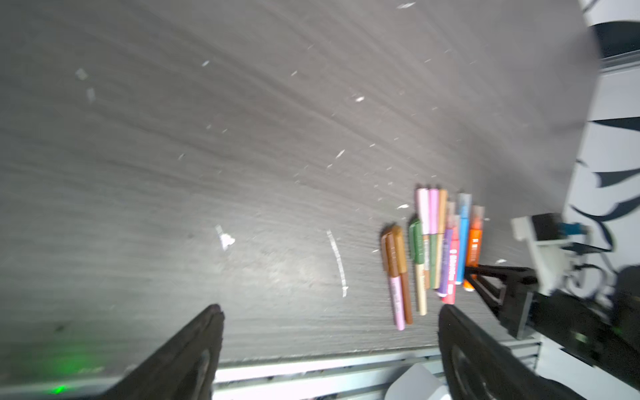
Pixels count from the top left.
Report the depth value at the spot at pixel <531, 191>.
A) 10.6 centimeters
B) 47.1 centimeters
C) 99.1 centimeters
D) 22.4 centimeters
B

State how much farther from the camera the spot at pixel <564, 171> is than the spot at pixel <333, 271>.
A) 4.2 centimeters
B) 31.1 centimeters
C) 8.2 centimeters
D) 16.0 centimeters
B

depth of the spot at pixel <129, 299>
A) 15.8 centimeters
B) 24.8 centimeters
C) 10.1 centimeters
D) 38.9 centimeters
A

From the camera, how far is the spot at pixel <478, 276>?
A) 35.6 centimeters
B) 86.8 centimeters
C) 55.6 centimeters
A

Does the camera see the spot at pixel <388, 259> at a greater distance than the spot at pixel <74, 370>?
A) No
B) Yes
B

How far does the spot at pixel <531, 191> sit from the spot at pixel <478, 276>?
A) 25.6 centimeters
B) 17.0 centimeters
A

